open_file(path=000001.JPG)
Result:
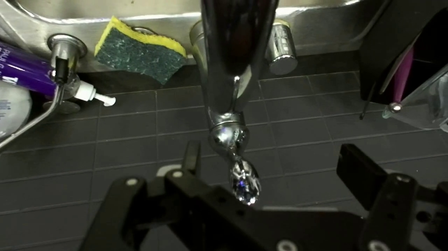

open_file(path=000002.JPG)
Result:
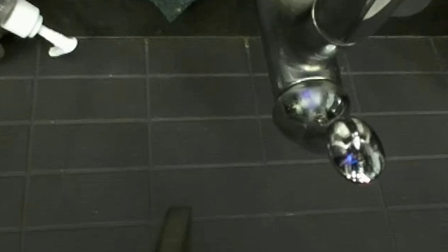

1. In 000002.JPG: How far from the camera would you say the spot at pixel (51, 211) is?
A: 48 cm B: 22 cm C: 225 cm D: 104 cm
A
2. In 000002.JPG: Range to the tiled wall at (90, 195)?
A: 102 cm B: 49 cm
B
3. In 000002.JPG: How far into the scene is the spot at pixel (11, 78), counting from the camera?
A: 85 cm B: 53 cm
B
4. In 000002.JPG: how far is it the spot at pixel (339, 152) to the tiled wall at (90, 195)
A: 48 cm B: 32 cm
B
